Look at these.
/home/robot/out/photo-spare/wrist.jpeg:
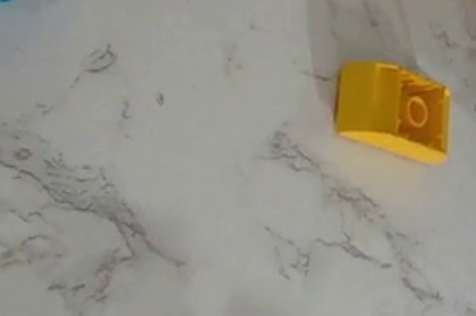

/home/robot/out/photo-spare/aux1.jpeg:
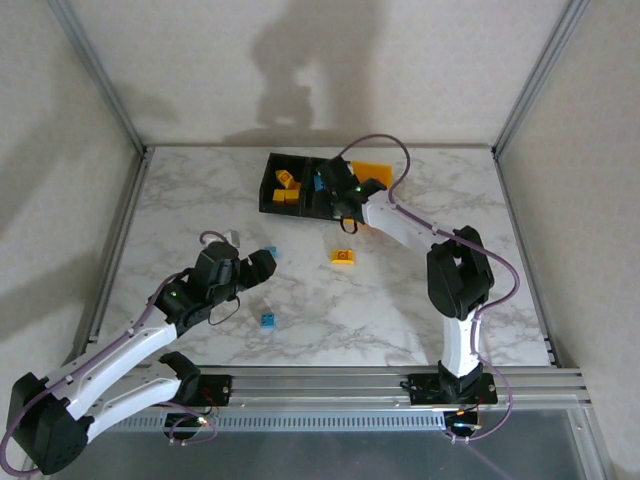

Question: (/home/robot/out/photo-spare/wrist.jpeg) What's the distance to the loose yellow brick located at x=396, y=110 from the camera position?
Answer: 312 mm.

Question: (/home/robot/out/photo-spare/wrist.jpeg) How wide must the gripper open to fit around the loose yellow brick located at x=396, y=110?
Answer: 36 mm.

